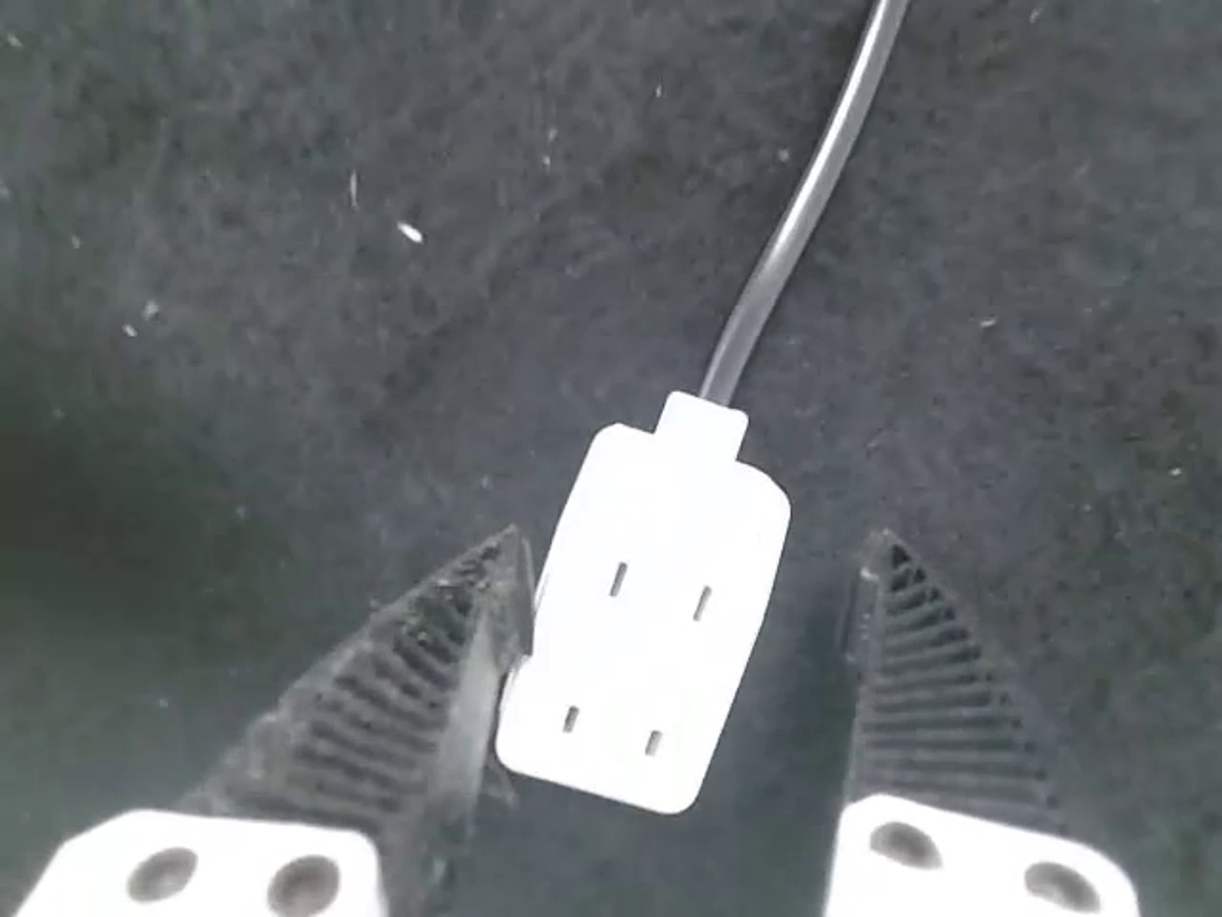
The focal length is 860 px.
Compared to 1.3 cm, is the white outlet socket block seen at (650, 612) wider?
Yes.
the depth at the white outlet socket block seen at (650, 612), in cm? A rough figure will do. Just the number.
11
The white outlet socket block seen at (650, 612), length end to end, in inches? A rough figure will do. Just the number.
2
